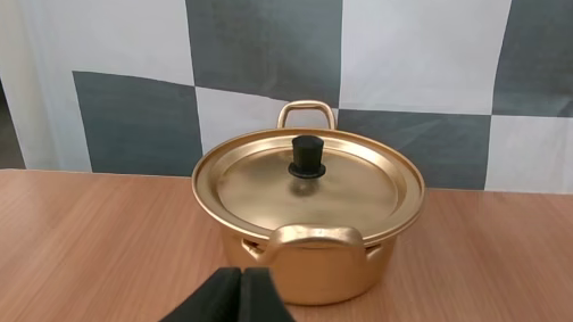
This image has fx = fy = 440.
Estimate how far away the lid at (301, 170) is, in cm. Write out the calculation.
True span: about 17.2 cm
Opposite edges: (196, 167), (420, 174)
Span in pixels = sqrt((420 - 196)^2 + (174 - 167)^2) = 224 px
Depth = focal length * true span / span in pixels = 440 * 17.2 / 224 = 33.8 cm
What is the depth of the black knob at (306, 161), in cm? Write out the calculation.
True span: about 3.2 cm
Opposite edges: (306, 135), (306, 178)
Span in pixels = 178 - 135 = 43 px
Depth = focal length * true span / span in pixels = 440 * 3.2 / 43 = 32.7 cm
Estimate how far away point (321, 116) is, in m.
0.43
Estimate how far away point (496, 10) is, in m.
0.41
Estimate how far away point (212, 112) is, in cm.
48.5
